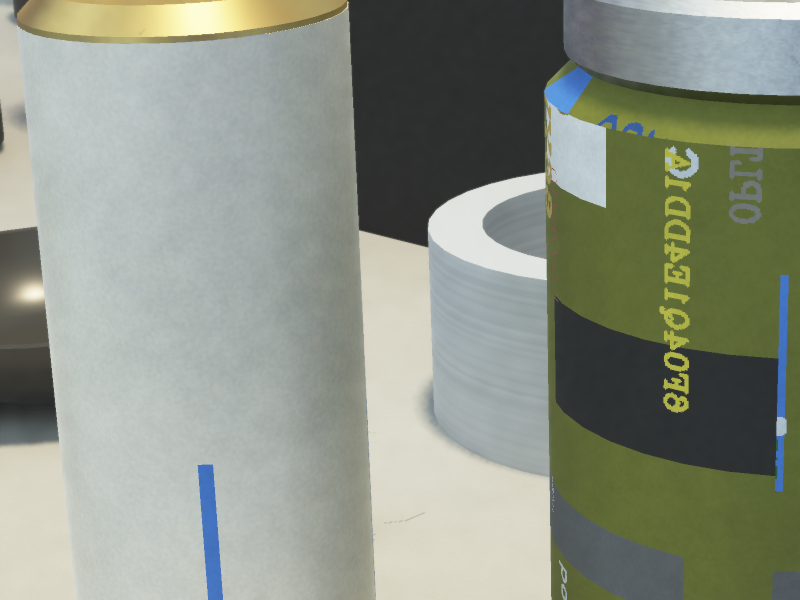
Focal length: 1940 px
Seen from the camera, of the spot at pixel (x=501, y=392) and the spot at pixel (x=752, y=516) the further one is the spot at pixel (x=501, y=392).
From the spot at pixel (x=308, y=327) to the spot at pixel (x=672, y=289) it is 59 mm.
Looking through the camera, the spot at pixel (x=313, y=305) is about 309 mm away.
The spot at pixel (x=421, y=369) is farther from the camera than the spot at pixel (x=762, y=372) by 229 mm.
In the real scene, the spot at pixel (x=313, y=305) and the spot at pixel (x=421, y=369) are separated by 210 mm, point to point.
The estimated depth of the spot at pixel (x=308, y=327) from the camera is 309 mm.
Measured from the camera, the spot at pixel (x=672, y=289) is 291 mm away.
